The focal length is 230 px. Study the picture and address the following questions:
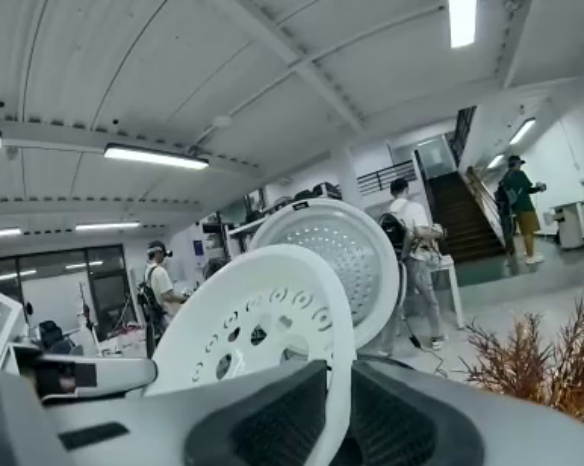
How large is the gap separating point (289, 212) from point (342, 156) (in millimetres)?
3025

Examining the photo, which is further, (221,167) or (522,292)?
(221,167)

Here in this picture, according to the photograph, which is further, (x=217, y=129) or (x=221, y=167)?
(x=221, y=167)

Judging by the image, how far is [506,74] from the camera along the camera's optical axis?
1614 mm

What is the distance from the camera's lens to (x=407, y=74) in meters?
2.070

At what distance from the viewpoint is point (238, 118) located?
2571 mm

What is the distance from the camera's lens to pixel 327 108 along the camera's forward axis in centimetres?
263.2

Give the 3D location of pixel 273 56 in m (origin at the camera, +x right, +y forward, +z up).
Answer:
(-0.223, 1.767, 1.528)

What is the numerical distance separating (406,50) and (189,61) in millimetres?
1939

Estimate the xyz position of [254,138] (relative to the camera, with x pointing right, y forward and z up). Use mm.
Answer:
(-527, 3062, 1279)

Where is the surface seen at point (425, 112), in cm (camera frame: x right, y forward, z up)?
(166.2, 246.9, 161.7)

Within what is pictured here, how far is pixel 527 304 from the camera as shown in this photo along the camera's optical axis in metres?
1.576

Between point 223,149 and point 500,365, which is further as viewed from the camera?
point 223,149

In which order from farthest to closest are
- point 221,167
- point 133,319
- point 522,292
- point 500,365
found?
point 133,319 > point 221,167 > point 522,292 > point 500,365

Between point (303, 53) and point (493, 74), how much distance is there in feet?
7.898

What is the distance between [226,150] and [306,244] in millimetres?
3193

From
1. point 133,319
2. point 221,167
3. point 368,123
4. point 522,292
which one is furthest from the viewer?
point 133,319

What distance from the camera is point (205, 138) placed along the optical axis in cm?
280.2

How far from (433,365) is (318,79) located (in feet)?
8.806

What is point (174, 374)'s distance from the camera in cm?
18.2

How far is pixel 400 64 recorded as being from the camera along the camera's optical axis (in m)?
1.916

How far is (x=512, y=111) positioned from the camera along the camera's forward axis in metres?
2.560

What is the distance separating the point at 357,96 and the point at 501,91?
1.884 meters
